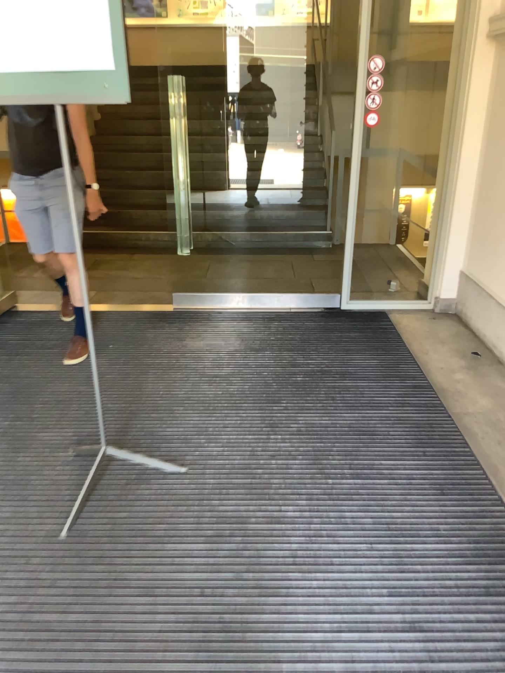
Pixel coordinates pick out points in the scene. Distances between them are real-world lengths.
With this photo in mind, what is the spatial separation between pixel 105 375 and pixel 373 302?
206cm

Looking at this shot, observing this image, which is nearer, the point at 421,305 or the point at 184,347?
the point at 184,347

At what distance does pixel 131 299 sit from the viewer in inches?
167

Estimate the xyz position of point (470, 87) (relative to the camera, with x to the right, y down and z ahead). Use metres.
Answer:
(1.36, -1.51, 3.49)

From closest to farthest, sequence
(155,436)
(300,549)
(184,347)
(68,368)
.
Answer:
(300,549)
(155,436)
(68,368)
(184,347)

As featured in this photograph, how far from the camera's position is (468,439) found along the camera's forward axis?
8.25ft

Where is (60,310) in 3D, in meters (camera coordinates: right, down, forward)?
(-1.29, -0.13, 3.80)

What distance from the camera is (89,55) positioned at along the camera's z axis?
163 cm

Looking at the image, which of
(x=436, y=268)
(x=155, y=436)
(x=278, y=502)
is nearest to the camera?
(x=278, y=502)

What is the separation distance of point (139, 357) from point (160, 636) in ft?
6.27

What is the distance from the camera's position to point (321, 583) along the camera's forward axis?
1.78 meters

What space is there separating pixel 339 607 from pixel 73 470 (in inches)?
47.3

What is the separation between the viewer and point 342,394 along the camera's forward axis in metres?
2.92

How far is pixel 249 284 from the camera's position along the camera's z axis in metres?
4.48

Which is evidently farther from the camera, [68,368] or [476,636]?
[68,368]

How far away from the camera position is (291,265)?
16.0 ft

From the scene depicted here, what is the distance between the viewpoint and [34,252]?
3.38m

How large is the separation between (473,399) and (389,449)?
25.9 inches

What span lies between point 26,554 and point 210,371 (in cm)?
148

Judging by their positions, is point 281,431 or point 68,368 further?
point 68,368

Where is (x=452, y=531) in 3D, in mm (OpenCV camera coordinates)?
(709, 713, 1982)

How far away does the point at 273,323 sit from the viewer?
3852mm

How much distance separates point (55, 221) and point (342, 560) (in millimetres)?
2410
